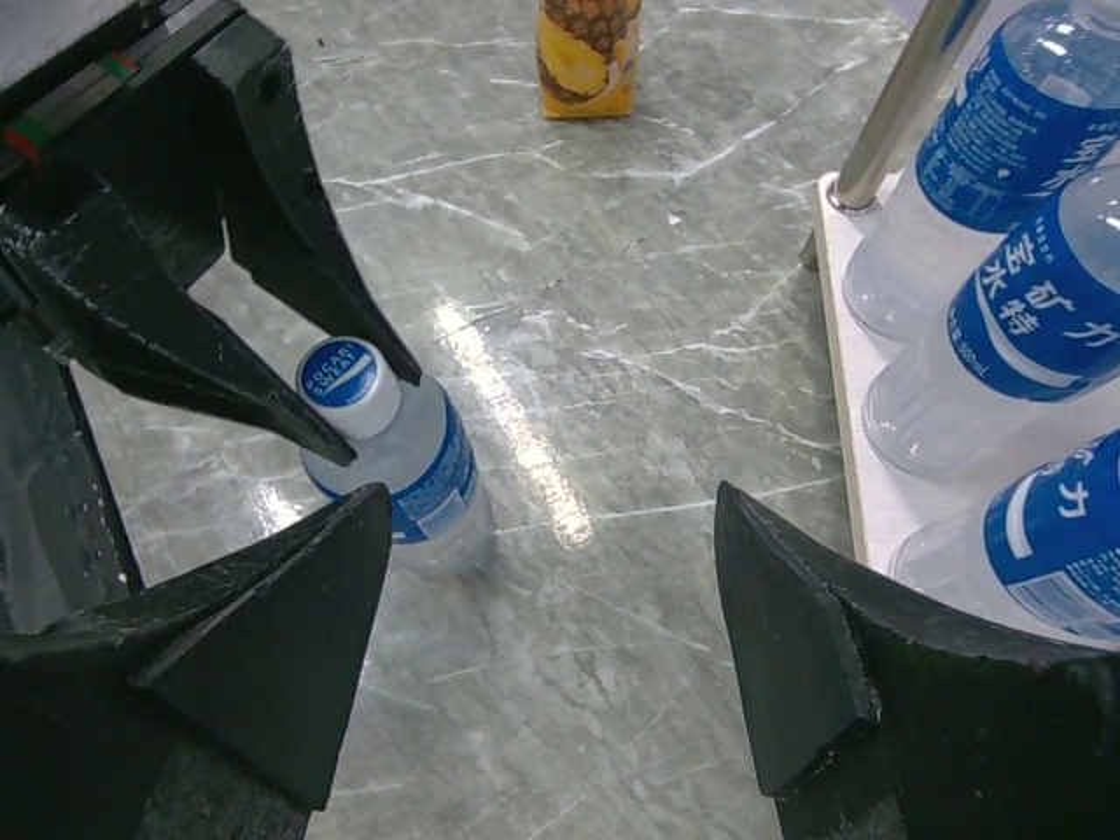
compared to the juice carton located at (585, 35), is the white cap located at (343, 377) closer to or farther from the camera?

Closer.

camera-relative depth of the bottle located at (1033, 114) versus the juice carton located at (585, 35): farther or closer?

Closer.

The juice carton located at (585, 35) is the destination. Which way should the white cap located at (343, 377) be pushed: left or right?

Right.

Relative to the photo, should the bottle be pushed down or up so it arrives at the white cap located at (343, 377)?

Down.

Which way, left or right, should the white cap located at (343, 377) be dragged across the image to reach the bottle?

Right.

